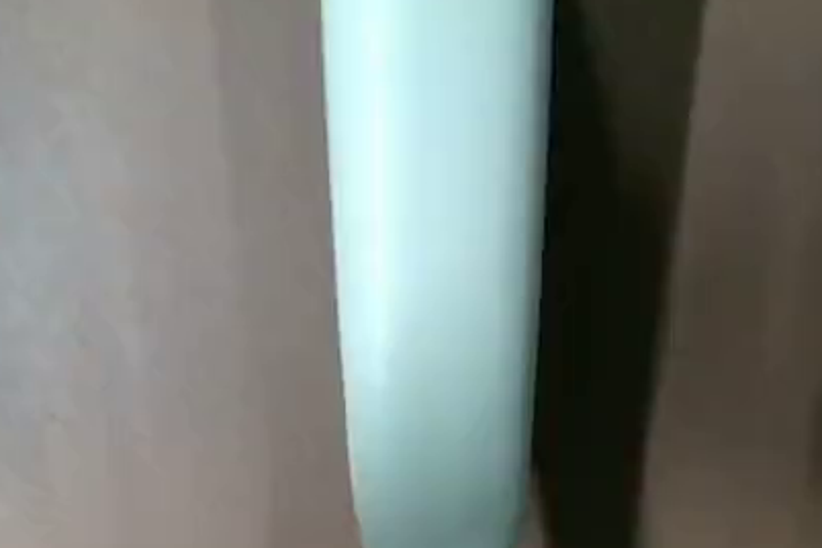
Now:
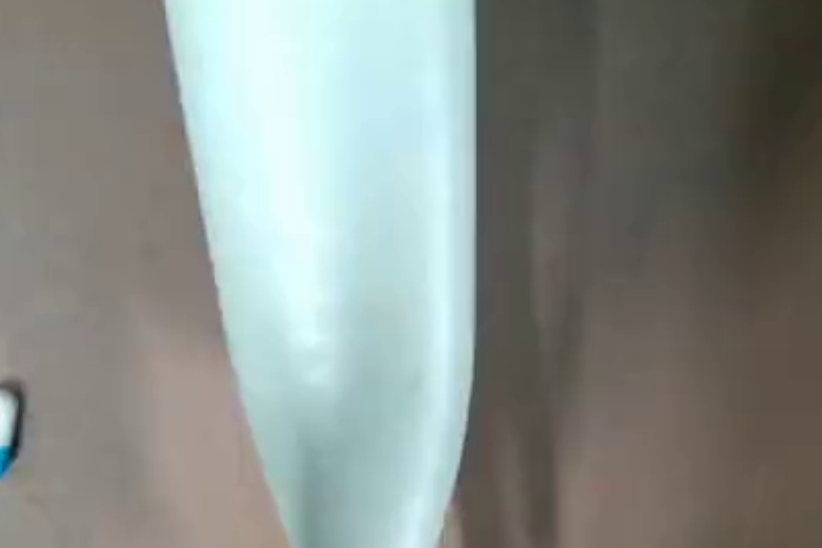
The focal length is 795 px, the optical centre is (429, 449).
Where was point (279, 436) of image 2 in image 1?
moved
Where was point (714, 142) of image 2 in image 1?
out of view
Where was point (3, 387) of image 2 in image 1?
out of view
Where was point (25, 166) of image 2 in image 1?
out of view
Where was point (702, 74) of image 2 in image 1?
out of view
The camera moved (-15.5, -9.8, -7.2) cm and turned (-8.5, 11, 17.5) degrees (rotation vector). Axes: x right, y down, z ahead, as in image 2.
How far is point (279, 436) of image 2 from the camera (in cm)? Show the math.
Match in image 1: it moved, so can't triangulate
Depth ≈ 11.2 cm
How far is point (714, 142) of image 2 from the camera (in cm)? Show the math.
Match in image 1: out of view, so can't triangulate
Depth ≈ 18.9 cm
